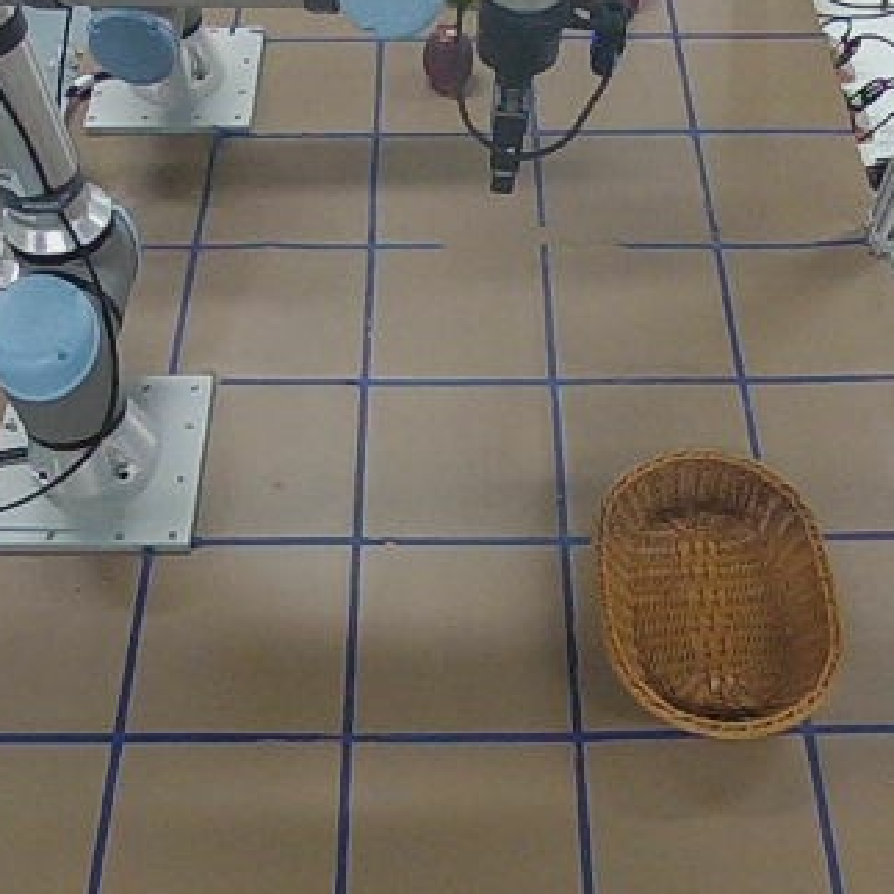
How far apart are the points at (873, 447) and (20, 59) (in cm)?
100.7
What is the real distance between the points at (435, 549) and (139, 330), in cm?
52.2
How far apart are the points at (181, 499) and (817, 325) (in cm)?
85.1
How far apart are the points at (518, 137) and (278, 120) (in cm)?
80.5
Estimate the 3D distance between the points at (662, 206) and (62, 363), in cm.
87.5
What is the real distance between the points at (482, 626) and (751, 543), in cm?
32.1
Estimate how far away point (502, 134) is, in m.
0.905
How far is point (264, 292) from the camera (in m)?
1.377
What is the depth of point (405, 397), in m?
1.290
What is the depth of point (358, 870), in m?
0.997
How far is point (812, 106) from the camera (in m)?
1.566
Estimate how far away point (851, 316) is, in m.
1.350
